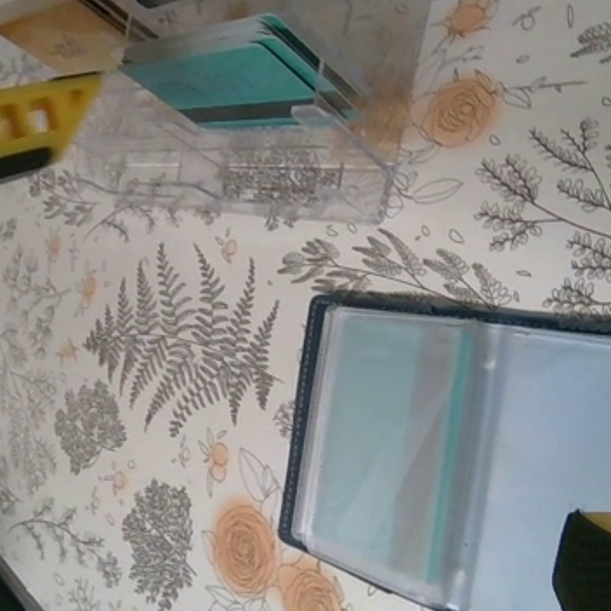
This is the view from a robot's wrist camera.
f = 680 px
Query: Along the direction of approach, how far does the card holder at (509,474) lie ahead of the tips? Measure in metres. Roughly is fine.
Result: 0.10 m.
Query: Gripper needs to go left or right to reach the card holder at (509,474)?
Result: Right.
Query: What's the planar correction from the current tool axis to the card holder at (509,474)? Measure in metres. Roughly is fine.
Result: Right by 0.09 m, then down by 0.07 m.
